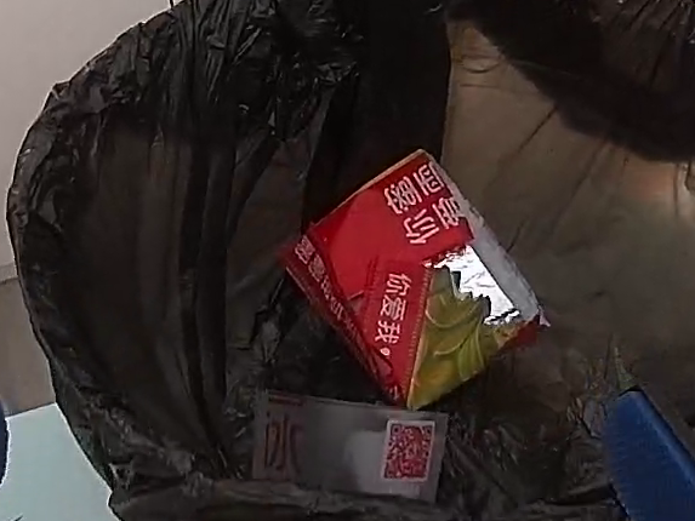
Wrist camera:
The real width of the packet located at 402,264 is roughly eight centimetres.
The black bag located at 624,133 and the packet located at 402,264 differ in depth, and the closer of them is the black bag.
